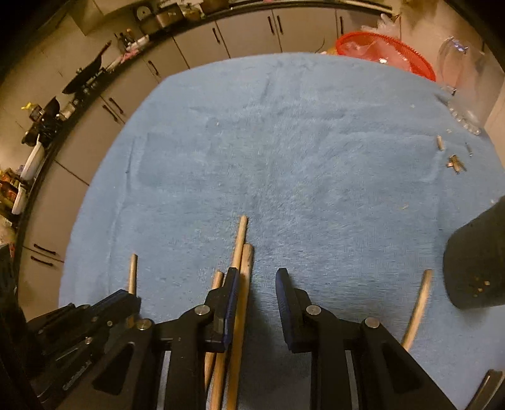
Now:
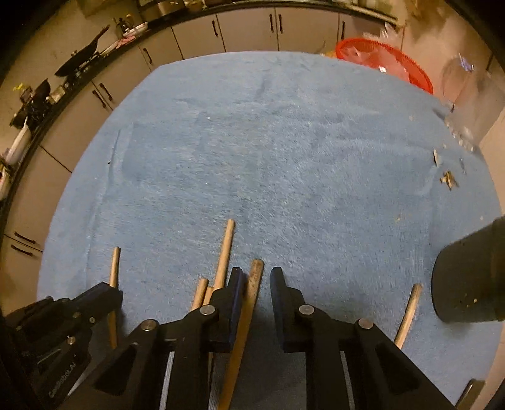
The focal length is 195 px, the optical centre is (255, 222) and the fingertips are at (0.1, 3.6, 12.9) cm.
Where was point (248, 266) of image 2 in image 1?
[261, 259]
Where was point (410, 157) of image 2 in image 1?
[414, 145]
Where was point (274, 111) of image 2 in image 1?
[278, 112]
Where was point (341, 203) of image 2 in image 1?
[347, 194]
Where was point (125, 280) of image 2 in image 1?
[144, 278]
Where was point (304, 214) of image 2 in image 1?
[312, 207]
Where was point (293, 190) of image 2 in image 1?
[300, 185]
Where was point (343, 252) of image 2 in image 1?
[351, 241]
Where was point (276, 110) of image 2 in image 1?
[280, 111]
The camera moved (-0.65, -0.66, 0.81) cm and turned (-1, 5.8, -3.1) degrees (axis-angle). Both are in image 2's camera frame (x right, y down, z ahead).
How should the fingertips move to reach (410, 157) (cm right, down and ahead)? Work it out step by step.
Match in image 1: (414, 145)
Lens distortion: too large to triangulate
Estimated depth ≈ 14.5 cm
Right of the camera ≈ 16.1 cm
Down from the camera ≈ -6.8 cm
Offset = (right, down, depth) − fingertips = (16.1, -6.8, 14.5) − (0.1, 3.6, 12.9) = (16.0, -10.4, 1.6) cm
Would the fingertips close on that exact spot? no
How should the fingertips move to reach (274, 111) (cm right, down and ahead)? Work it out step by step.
Match in image 1: (278, 112)
Lens distortion: too large to triangulate
Estimated depth ≈ 17.8 cm
Right of the camera ≈ 1.9 cm
Down from the camera ≈ -11.5 cm
Offset = (right, down, depth) − fingertips = (1.9, -11.5, 17.8) − (0.1, 3.6, 12.9) = (1.8, -15.1, 4.9) cm
Would the fingertips close on that exact spot? no
